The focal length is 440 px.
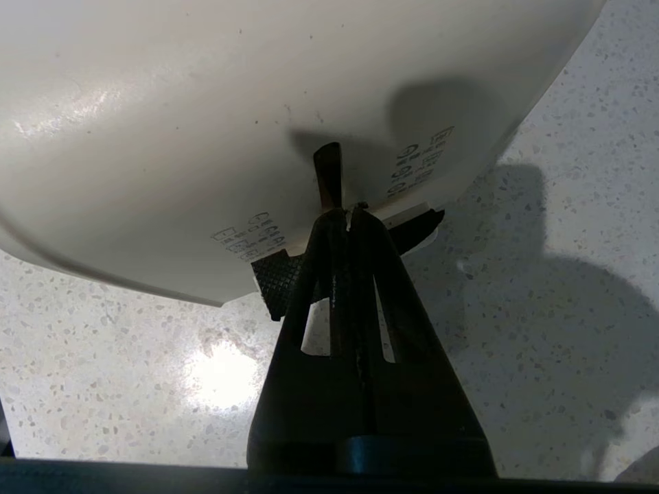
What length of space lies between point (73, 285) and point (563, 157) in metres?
0.245

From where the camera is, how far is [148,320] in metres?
0.206

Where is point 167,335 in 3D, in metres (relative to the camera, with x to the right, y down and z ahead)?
(-0.079, 0.042, 0.206)

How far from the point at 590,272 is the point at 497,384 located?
6.8 cm

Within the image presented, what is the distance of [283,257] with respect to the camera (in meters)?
0.127

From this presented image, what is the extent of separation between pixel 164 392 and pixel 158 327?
0.031 metres

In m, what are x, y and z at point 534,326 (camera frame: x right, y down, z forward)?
(0.094, 0.037, 0.208)

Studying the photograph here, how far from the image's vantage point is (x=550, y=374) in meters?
0.207

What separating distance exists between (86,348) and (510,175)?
219 mm

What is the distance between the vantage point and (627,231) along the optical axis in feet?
0.692

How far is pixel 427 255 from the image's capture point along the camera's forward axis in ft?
0.689

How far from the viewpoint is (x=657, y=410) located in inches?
8.14

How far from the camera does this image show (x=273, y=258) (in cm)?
12.6

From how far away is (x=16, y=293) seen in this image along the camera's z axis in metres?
0.206
